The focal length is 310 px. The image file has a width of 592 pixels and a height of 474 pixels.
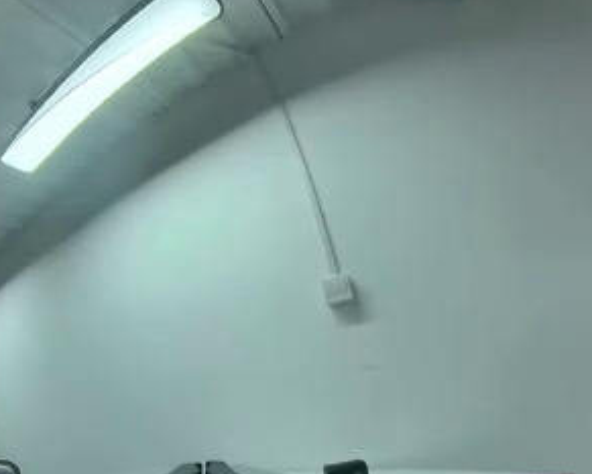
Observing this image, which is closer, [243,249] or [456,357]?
[456,357]

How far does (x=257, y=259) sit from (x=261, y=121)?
61.7 cm

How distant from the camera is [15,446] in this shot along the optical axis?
1.316 metres

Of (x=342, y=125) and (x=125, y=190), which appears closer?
(x=342, y=125)

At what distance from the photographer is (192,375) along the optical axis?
1087mm

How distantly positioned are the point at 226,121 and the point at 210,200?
0.400 meters

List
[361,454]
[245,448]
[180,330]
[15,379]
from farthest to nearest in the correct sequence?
[15,379] > [180,330] > [245,448] > [361,454]

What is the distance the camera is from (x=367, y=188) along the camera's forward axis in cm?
111.1

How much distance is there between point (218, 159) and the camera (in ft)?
4.479

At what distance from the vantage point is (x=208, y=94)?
151.9cm

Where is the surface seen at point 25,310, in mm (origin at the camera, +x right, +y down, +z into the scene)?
(-1951, 451, 1633)

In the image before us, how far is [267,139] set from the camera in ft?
4.287

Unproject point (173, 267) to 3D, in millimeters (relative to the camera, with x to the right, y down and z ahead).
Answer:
(-528, 122, 1272)

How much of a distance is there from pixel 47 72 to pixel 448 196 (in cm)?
169.5

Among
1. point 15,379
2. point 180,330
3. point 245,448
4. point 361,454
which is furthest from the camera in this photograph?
point 15,379

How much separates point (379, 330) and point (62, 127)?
4.713ft

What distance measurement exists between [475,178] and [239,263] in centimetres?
86.5

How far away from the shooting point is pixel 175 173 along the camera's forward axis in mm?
1429

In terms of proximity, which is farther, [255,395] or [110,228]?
[110,228]

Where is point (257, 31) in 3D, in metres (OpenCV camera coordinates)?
(-0.131, -0.983, 1.405)

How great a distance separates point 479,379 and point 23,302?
106.04 inches

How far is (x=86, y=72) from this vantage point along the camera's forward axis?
915mm

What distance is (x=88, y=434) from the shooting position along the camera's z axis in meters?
1.149
